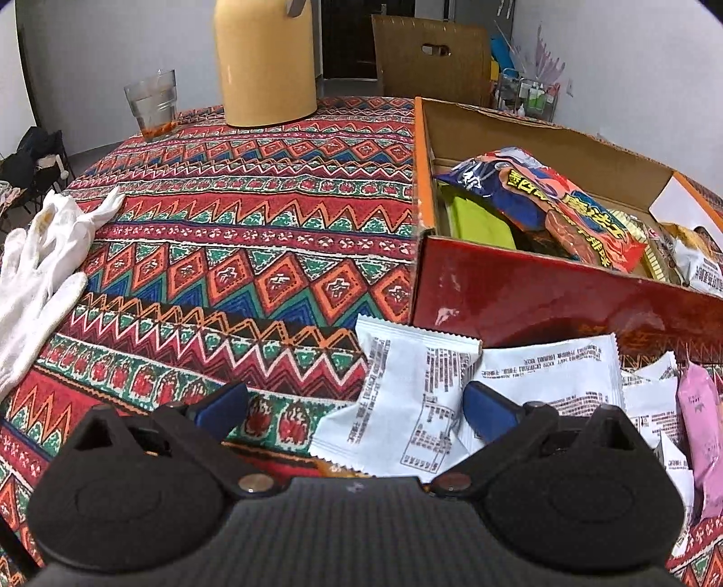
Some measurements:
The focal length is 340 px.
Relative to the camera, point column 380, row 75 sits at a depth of 82.8 cm.
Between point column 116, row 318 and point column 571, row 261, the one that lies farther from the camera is point column 116, row 318.
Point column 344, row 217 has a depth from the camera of 24.9 cm.
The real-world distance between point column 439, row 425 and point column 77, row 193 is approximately 49.1 cm.
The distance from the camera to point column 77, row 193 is 32.0 cm.
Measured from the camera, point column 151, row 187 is 29.9 cm away.
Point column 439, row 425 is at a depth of 12.0 cm.
